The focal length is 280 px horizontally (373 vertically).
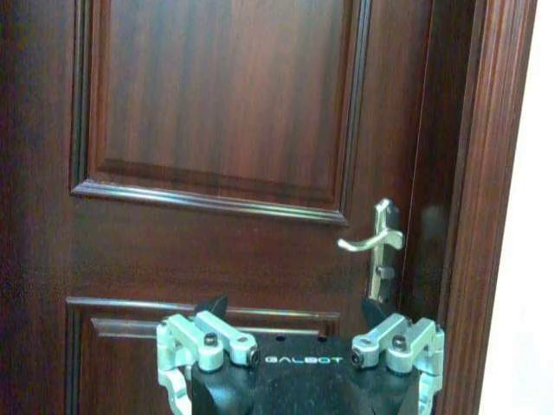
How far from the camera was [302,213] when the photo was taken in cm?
48.4

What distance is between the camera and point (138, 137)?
0.436m

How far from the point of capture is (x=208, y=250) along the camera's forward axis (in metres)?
0.464

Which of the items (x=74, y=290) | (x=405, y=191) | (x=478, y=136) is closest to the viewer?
(x=478, y=136)

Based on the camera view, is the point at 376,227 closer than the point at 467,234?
No

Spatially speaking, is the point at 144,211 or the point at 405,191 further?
the point at 405,191

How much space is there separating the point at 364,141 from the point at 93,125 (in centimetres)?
43.7

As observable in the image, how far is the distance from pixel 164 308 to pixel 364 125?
41.2cm

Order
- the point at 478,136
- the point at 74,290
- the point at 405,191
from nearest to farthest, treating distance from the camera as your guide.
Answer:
the point at 478,136, the point at 74,290, the point at 405,191

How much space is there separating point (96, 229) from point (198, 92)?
226 millimetres

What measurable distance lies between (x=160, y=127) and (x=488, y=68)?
1.616ft

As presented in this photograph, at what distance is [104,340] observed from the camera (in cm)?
45.0

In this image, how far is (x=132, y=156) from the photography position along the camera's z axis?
436 mm

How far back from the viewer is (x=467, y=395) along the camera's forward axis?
0.422 metres

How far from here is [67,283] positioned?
43.4cm

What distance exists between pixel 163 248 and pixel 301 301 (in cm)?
24.3

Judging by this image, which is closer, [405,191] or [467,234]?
[467,234]

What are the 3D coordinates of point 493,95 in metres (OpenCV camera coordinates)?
(0.306, -0.124, 0.403)

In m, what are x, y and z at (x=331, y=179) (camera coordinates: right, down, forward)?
(0.088, -0.041, 0.491)

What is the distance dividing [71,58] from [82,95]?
1.62 inches

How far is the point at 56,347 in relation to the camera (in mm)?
439

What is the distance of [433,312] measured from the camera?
0.447 m

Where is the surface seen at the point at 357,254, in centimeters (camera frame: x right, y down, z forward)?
(13.6, 6.0, 50.5)
